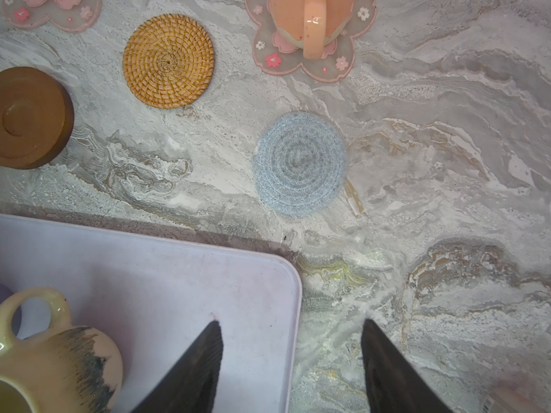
If the gripper's fingertips are the origin and the axes are the camera's (x forward, y right, z up), what are the peach-orange mug's coordinates in millimetres?
Answer:
(90, 17, 185)
Please provide the x, y, z coordinates, in millimetres, of the rattan in a frame centered at the closed fingertips of the gripper and aligned with the camera (x forward, y right, z up).
Answer:
(176, -139, 214)
